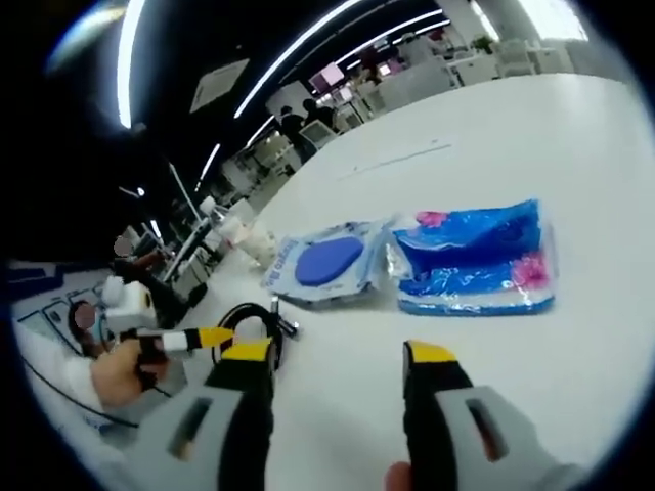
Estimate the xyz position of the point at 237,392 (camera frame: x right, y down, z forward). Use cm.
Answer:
(-3.9, 5.6, 6.3)

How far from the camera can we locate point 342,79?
267.7cm

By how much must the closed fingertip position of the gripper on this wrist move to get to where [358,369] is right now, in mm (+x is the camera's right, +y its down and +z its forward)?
(7, 43, 26)

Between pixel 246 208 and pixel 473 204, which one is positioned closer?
pixel 473 204

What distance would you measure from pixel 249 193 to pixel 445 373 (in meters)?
5.683

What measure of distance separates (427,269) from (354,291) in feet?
0.223

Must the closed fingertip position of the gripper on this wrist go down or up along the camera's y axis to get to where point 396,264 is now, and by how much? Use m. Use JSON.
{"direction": "up", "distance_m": 0.042}

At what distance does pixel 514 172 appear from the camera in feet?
0.585

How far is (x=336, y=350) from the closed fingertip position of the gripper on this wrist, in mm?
66

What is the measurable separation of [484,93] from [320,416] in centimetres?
81.3

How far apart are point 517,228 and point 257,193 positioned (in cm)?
547.4

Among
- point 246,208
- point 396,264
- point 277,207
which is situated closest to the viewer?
point 396,264

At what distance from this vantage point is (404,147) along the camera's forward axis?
0.413 meters

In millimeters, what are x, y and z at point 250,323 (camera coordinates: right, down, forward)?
(-134, 116, 300)

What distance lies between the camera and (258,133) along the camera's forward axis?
181.40 inches

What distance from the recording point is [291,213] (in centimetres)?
55.9

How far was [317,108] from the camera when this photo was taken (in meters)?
2.611

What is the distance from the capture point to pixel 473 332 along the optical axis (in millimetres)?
118

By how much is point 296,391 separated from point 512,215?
9.17 inches

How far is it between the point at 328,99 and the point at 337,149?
3.284 m

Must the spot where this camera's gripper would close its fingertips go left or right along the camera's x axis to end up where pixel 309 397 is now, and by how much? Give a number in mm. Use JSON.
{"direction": "left", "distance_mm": 35}

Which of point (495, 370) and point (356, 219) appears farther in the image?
point (356, 219)

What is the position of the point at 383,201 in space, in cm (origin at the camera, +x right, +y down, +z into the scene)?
(7.0, -7.2, 31.4)

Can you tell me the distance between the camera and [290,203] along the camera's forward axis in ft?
2.087

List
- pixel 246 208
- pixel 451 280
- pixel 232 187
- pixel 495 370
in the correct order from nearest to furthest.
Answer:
1. pixel 495 370
2. pixel 451 280
3. pixel 246 208
4. pixel 232 187

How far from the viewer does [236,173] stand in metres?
4.815

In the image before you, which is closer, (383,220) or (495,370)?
(495,370)
